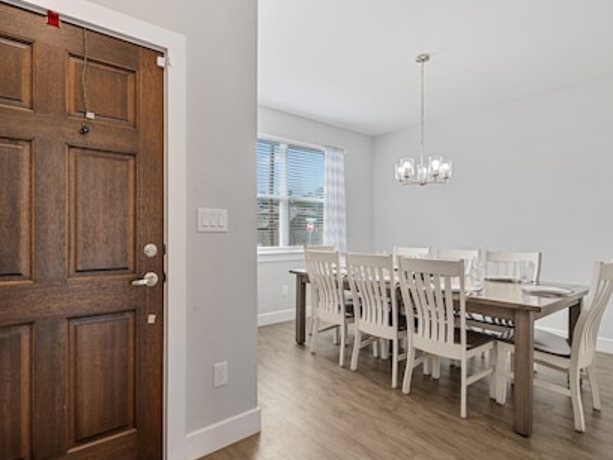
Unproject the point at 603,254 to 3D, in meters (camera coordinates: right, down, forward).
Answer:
(2.87, 0.24, 3.70)

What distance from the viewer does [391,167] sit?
565 cm

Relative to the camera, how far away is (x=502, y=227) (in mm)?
4460

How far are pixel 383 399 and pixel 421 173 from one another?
202 centimetres

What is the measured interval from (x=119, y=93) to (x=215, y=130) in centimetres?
47

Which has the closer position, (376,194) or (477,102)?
(477,102)

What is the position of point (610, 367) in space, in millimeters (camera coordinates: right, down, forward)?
(2596, 1181, 3249)

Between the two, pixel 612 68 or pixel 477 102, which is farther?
pixel 477 102

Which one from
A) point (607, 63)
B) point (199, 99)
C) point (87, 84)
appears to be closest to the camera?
point (87, 84)

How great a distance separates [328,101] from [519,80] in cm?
196

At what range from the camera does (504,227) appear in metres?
4.45

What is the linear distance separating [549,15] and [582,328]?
2.10 meters

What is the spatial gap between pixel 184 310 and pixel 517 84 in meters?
3.96

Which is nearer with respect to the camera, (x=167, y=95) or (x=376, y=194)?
(x=167, y=95)

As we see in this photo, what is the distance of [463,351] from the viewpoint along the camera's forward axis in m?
2.37

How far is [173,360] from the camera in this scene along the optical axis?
1.74 metres

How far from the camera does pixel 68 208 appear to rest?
1487mm

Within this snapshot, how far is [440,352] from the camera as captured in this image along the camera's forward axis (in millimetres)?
2479

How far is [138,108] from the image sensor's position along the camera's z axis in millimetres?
1666

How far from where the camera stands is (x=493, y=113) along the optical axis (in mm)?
4569

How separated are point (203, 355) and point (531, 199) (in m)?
3.97

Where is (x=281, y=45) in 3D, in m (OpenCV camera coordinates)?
(-0.22, -1.53, 3.12)

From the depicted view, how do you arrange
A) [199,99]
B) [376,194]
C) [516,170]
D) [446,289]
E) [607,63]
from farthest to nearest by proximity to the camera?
[376,194], [516,170], [607,63], [446,289], [199,99]
